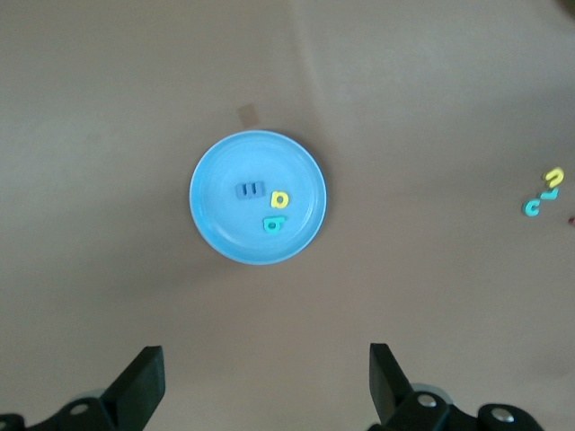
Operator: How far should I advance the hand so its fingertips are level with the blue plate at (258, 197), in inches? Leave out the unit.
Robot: 14.2
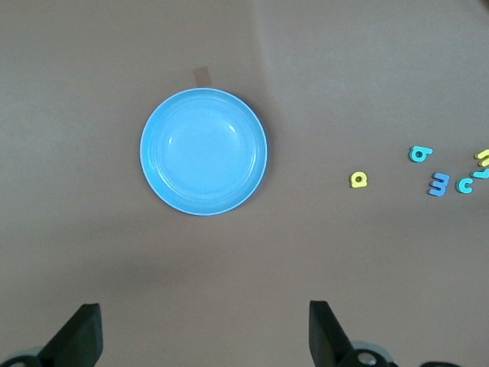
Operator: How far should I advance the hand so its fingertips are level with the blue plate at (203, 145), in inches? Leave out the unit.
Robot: 15.9
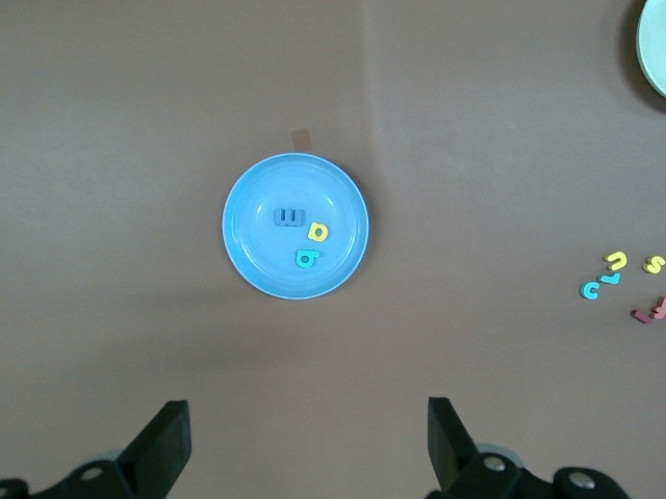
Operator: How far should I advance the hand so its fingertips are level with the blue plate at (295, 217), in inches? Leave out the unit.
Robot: 15.9
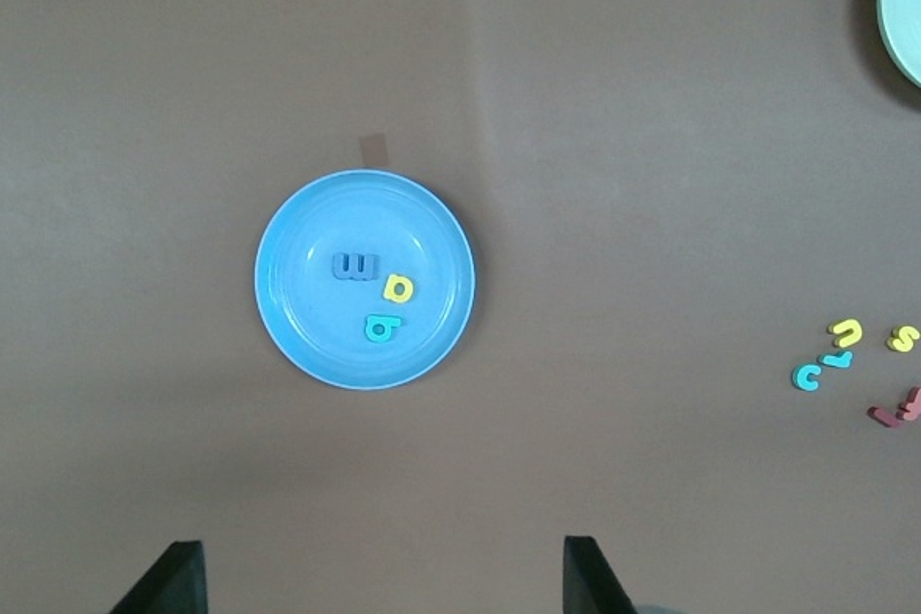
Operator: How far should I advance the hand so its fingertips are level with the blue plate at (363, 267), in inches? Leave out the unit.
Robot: 15.9
